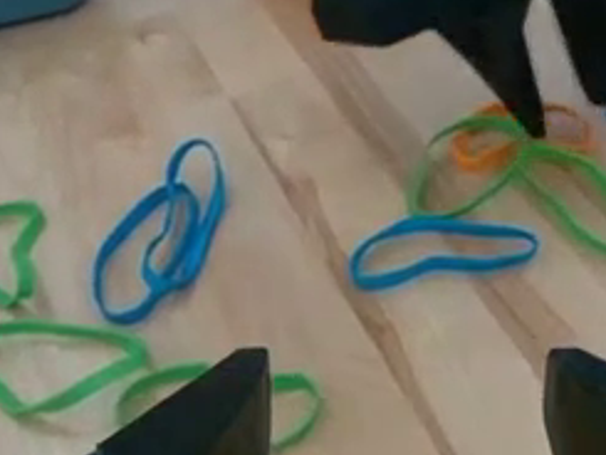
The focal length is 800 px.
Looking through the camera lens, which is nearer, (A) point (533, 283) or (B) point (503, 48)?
(A) point (533, 283)

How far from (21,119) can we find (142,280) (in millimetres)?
138

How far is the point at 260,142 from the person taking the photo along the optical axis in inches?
15.33

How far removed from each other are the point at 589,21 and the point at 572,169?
66mm

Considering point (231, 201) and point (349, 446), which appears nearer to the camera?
point (349, 446)

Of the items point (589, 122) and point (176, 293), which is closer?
point (176, 293)

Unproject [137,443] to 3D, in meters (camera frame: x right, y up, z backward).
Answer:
(-0.016, -0.021, -0.076)

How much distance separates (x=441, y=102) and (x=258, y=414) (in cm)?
32.7

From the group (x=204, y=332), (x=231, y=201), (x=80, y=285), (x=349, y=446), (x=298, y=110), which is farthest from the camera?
(x=298, y=110)

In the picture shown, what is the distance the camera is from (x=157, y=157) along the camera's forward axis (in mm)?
388

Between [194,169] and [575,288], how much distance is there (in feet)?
0.586

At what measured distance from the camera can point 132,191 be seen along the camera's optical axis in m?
0.371

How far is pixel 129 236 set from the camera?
0.351m

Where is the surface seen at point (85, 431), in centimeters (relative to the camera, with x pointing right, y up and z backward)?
(-7.7, -7.2, -28.4)

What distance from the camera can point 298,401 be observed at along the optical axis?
28.6cm

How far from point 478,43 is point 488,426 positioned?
0.162 metres

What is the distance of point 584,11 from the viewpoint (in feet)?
1.159

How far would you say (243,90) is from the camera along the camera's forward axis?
0.420 metres

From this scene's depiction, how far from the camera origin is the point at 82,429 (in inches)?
11.23

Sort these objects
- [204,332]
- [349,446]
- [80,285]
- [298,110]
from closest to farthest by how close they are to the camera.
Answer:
[349,446] < [204,332] < [80,285] < [298,110]

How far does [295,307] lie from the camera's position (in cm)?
31.6

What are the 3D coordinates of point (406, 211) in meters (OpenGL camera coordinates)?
(0.046, 0.007, -0.349)
